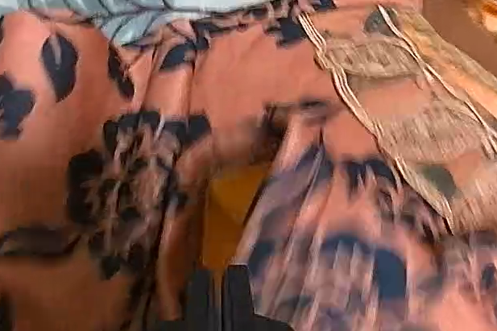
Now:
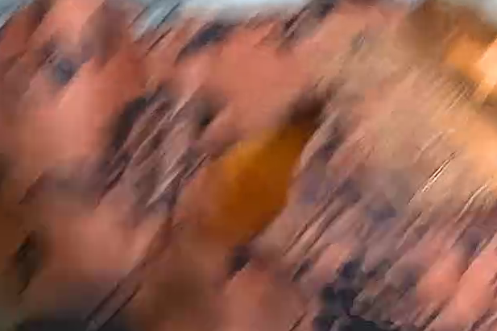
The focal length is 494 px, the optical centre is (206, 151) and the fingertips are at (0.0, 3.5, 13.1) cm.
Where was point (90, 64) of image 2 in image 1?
[49, 96]
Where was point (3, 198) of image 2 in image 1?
out of view
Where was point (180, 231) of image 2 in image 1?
[162, 278]
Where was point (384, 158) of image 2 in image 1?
[410, 159]
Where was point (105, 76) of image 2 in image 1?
[65, 107]
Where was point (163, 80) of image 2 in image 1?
[141, 102]
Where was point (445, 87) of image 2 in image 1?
[480, 67]
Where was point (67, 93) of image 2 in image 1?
[26, 130]
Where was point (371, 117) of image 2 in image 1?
[390, 115]
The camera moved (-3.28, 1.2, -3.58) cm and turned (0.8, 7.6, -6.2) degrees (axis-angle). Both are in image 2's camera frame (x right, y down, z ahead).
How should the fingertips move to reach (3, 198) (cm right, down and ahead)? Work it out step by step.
Same point in image 1: out of view, so can't triangulate
Depth ≈ 20.0 cm
Right of the camera ≈ -8.8 cm
Down from the camera ≈ 2.0 cm
From the fingertips = (right, down, depth) - fingertips = (-8.8, 2.0, 20.0) - (0.0, 3.5, 13.1) = (-8.8, -1.5, 6.9) cm
Would the fingertips close on that exact spot? no
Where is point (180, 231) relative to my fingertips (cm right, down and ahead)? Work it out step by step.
Same point in image 1: (162, 278)
Lens distortion: small
With the camera's turn undone = (162, 278) rotated by (-0.8, -7.6, 6.2) degrees = (80, 279)
Shift in x = 80 - 180 = -100 px
Pixels from centre = 80 - 206 = -126 px
Depth = (focal length · move right - pixels from centre · move ahead) / shift = (494 · (-3.28) - (-126) · (-3.58)) / (-100) = (-1620.32 - 451.08) / (-100) = -2071.4 / (-100) = 20.7 cm
Right of the camera = (x - centre x) · depth / focal length = (180 - 206) · 20.7 / 494 = -1.1 cm
Down from the camera = (y - centre y) · depth / focal length = (231 - 151) · 20.7 / 494 = 3.4 cm
From the fingertips = (right, down, depth) - fingertips = (-1.1, 3.4, 20.7) - (0.0, 3.5, 13.1) = (-1.1, -0.1, 7.6) cm
Would the fingertips close on that exact spot? no
